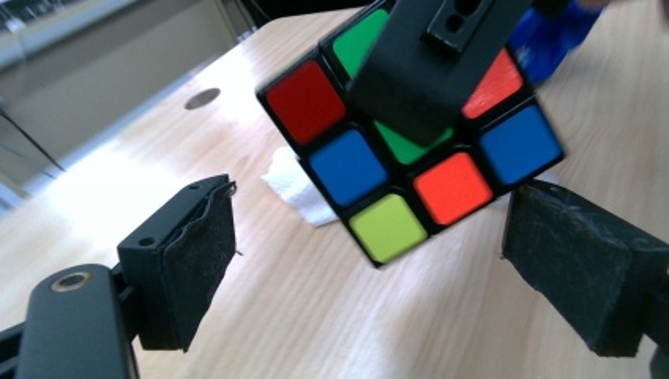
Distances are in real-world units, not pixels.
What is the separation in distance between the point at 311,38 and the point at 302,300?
39.1cm

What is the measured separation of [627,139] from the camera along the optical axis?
7.61 inches

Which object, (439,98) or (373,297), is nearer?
(439,98)

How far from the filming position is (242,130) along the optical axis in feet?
1.117

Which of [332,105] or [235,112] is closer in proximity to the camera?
[332,105]

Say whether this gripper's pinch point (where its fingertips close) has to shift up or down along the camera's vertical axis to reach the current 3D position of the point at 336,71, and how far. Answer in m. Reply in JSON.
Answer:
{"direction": "up", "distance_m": 0.031}

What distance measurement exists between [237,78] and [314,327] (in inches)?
14.53

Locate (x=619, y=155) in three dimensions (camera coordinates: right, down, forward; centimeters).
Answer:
(15.7, -1.9, 18.8)

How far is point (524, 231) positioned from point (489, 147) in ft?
0.080

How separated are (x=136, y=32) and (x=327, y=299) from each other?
5.448 feet

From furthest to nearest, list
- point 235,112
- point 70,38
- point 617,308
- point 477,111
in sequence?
point 70,38 > point 235,112 > point 477,111 > point 617,308

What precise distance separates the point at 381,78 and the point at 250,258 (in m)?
0.169

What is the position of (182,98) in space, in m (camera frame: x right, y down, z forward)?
(-0.204, -0.122, 0.458)

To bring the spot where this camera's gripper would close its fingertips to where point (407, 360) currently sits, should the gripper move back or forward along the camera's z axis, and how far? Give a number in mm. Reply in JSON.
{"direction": "forward", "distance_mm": 34}

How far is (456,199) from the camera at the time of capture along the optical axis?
0.307ft

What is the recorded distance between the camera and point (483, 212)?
0.616 feet

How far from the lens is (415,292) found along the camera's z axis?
0.167m

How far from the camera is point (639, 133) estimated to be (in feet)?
0.638

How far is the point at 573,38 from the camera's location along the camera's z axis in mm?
231

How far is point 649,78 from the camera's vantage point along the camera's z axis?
223mm

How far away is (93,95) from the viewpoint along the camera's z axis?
1.333 m

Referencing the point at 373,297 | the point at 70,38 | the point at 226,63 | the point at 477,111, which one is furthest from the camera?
the point at 70,38

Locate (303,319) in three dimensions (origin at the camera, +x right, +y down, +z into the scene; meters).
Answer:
(-0.016, 0.066, 0.174)

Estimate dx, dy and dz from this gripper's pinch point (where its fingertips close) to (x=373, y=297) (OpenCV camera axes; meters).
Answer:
(0.010, 0.052, 0.060)

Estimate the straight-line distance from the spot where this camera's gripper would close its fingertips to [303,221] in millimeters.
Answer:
118

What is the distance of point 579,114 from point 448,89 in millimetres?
202

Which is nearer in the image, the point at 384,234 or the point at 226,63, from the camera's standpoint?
the point at 384,234
